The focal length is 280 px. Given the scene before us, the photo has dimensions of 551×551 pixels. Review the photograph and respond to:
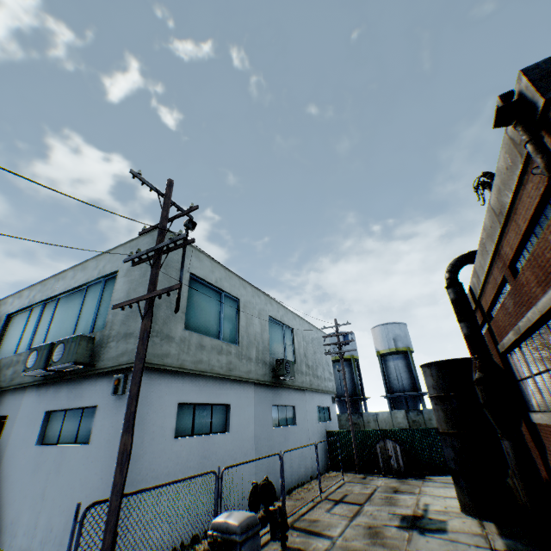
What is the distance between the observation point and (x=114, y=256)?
11.3 m

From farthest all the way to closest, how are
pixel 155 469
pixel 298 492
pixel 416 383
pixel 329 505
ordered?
pixel 416 383 > pixel 298 492 > pixel 329 505 > pixel 155 469

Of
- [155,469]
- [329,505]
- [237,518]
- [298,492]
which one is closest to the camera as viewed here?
[237,518]

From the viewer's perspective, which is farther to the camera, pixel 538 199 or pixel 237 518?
pixel 237 518

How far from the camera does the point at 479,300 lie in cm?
927

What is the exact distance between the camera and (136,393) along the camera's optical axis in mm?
5691

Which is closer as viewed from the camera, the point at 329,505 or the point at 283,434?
the point at 329,505

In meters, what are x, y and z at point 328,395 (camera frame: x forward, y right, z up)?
(22.19, 4.26, -9.67)

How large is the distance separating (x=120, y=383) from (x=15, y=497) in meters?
5.24

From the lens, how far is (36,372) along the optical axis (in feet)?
30.8

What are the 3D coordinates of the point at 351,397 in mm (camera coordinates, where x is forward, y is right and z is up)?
(31359, 8673, -13867)

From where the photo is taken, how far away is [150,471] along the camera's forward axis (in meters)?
7.75

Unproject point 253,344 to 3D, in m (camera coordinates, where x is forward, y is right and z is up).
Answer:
(13.94, -1.11, -3.51)

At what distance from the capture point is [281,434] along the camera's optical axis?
14422mm

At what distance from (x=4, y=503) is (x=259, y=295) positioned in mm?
12128

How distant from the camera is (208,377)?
10.8m

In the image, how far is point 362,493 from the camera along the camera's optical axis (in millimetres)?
12883

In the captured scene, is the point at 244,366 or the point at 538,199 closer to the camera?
the point at 538,199

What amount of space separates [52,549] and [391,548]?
8.99 m

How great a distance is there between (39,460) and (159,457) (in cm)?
425

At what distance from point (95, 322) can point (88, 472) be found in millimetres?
4884

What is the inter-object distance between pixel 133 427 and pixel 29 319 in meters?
11.8

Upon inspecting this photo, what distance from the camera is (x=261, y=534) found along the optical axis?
334 inches
